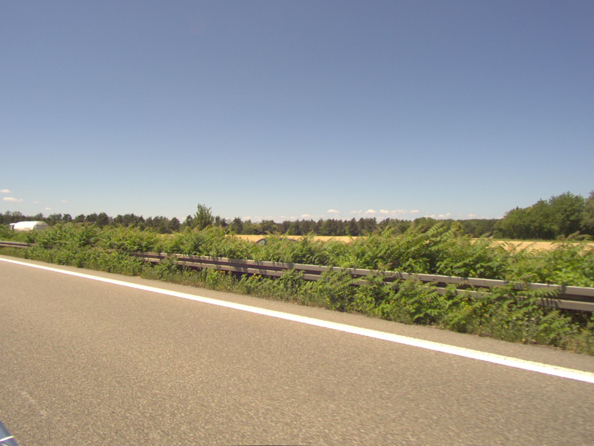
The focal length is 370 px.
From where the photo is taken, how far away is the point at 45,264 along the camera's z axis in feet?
48.2

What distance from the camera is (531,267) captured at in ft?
18.2

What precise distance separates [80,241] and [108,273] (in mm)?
4101

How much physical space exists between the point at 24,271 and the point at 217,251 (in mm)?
8013

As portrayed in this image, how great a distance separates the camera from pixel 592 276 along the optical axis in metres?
5.13

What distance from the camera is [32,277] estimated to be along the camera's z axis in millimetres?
10696

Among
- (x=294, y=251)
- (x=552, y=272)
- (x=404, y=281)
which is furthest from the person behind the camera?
(x=294, y=251)

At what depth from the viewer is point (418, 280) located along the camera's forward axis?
19.7 ft

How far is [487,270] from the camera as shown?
5.77 m

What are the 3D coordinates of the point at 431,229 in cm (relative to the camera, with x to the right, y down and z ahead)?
(235, 12, 668)

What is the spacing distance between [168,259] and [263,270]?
380 cm

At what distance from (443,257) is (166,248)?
7.51 m

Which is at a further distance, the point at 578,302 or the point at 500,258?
the point at 500,258

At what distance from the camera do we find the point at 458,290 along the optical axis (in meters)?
5.78

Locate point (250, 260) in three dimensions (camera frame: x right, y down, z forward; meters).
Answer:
(-1.11, 0.86, 8.65)

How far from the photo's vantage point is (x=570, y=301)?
5.06 meters

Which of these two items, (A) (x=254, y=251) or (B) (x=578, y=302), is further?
(A) (x=254, y=251)

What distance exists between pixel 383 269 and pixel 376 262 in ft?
1.13

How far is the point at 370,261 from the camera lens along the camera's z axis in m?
7.39

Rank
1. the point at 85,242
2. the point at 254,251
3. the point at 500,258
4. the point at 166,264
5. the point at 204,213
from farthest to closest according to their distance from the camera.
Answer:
the point at 204,213
the point at 85,242
the point at 166,264
the point at 254,251
the point at 500,258

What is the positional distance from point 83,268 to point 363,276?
431 inches

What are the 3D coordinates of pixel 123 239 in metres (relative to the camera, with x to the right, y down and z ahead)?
(-6.00, 0.57, 12.43)

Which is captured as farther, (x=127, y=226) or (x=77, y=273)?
(x=127, y=226)
